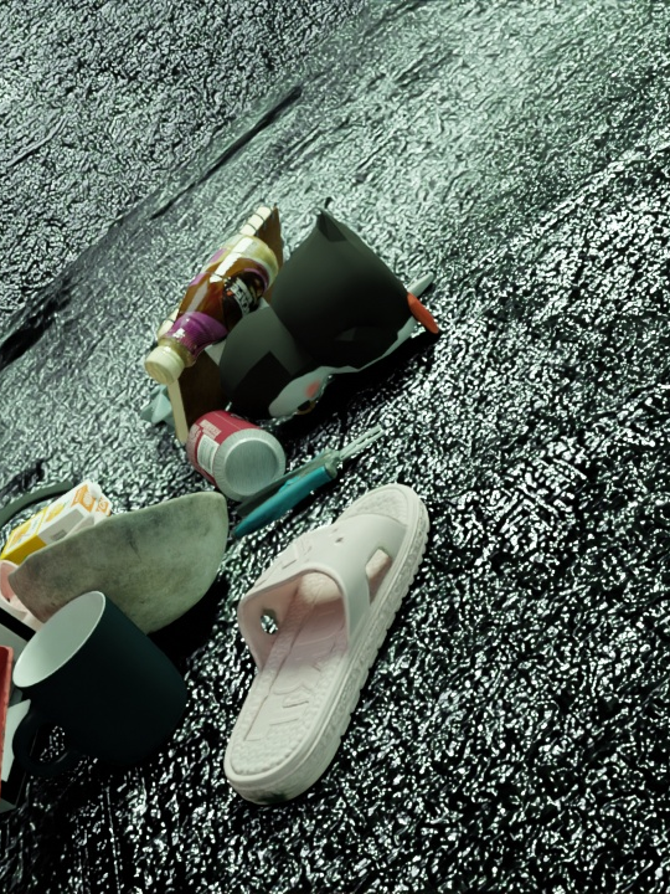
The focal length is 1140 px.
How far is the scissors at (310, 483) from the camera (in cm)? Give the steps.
Edges: (232, 528), (384, 431)
True size across the view ≈ 14.5 cm
Apparent size = √((384 − 232)² + (528 − 431)²) = 180 px
Distance = focal length × true size / apparent size = 1140 × 14.5 / 180 = 91.8 cm
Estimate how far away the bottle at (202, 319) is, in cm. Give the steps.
Edges: (268, 245), (151, 377)
True size across the view ≈ 16.3 cm
Apparent size = √((268 − 151)² + (377 − 245)²) = 176 px
Distance = focal length × true size / apparent size = 1140 × 16.3 / 176 = 105.6 cm
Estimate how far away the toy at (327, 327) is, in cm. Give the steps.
Edges: (368, 245), (241, 417)
True size across the view ≈ 18.9 cm
Apparent size = √((368 − 241)² + (417 − 245)²) = 214 px
Distance = focal length × true size / apparent size = 1140 × 18.9 / 214 = 100.7 cm
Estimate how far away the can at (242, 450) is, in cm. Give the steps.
Edges: (198, 418), (272, 484)
True size across the view ≈ 8.7 cm
Apparent size = √((272 − 198)² + (484 − 418)²) = 99 px
Distance = focal length × true size / apparent size = 1140 × 8.7 / 99 = 100.2 cm
